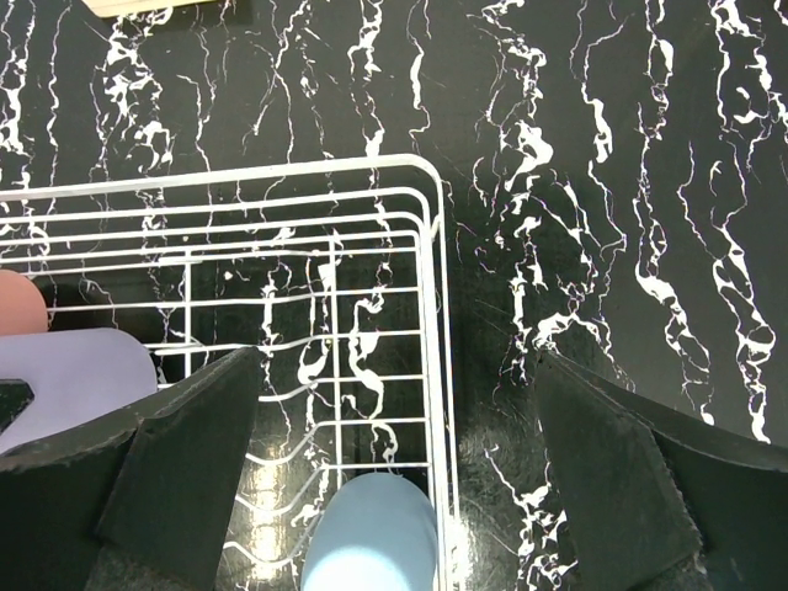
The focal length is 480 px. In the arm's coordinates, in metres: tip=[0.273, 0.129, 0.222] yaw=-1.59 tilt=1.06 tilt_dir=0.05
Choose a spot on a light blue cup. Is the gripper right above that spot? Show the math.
Light blue cup: pixel (376, 534)
Spot straight below the gripper: (429, 380)
Offset right in the picture: about -0.021 m
Offset up in the picture: about -0.075 m
Picture right, in the arm's axes = (cos(yaw), sin(yaw)) = (cos(-1.59), sin(-1.59)) = (-0.019, -1.000)
Picture up, in the arm's axes = (-sin(yaw), cos(yaw)) = (1.000, -0.019)
Move = offset right * picture right + offset up * picture up = -0.021 * (-0.019, -1.000) + (-0.075) * (1.000, -0.019) = (-0.075, 0.022) m
Goal = tip + move = (0.273, 0.129) + (-0.075, 0.022) = (0.198, 0.151) m
Distance to move = sqrt((-0.075)^2 + 0.022^2) = 0.078 m
Lined up (within 0.02 m)? 0.078 >= 0.02, so no
